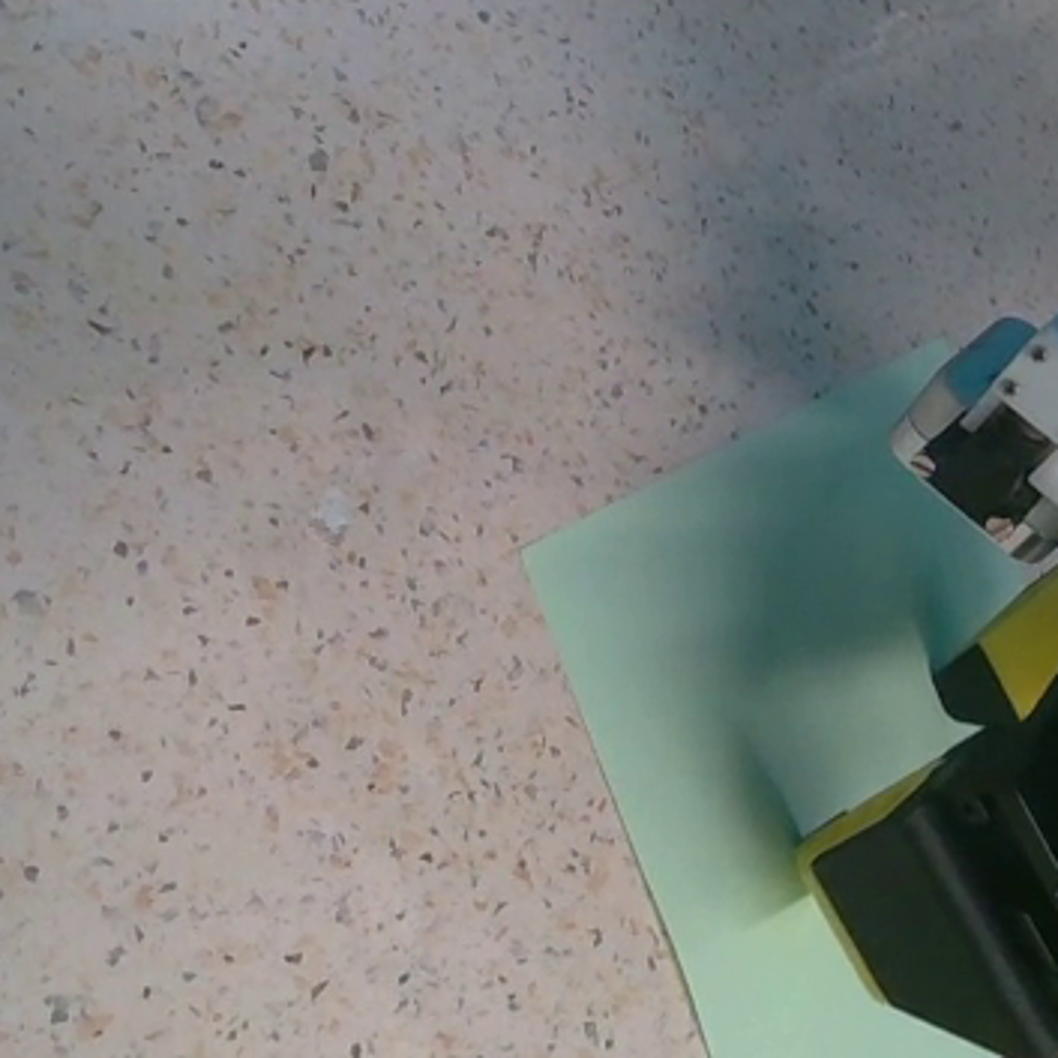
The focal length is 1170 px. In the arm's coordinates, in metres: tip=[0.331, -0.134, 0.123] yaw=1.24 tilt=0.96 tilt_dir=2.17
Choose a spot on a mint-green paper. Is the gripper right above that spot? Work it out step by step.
Mint-green paper: pixel (750, 615)
Going straight down, the gripper lands at: (60, 838)
Error right in the image ~ 0.163 m
Error up in the image ~ 0.049 m
Image right, in the arm's axes = (cos(yaw), sin(yaw)) = (cos(1.24), sin(1.24)) = (0.325, 0.946)
Image up, in the arm's axes = (-sin(yaw), cos(yaw)) = (-0.946, 0.325)
Move = error right * image right + error up * image up = 0.163 * (0.325, 0.946) + 0.049 * (-0.946, 0.325) = (0.007, 0.170) m
New position = tip + move = (0.331, -0.134) + (0.007, 0.170) = (0.338, 0.036) m
Length of the move = sqrt(0.007**2 + 0.170**2) = 0.170 m
Lined up (within 0.02 m)? 0.170 >= 0.02, so no
